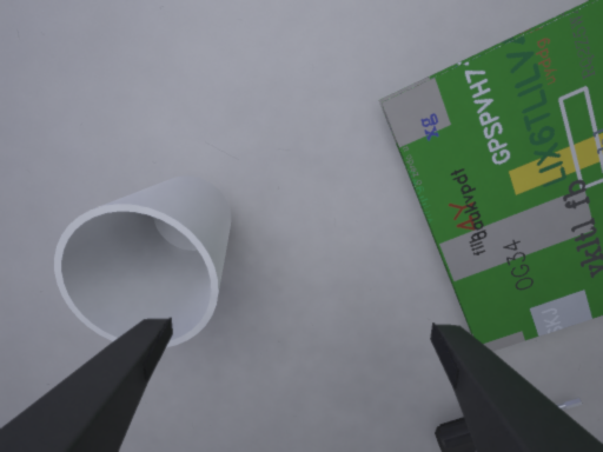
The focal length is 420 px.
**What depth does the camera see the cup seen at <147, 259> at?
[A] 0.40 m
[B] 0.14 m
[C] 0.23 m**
[C]

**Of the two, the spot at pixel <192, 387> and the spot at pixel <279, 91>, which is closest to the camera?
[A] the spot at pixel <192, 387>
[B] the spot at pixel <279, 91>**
[B]

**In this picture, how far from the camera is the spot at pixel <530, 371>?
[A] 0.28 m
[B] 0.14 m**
[A]

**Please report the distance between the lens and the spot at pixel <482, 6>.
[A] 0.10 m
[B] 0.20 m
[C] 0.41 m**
[B]

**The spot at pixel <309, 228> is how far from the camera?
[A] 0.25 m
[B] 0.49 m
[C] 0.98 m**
[A]

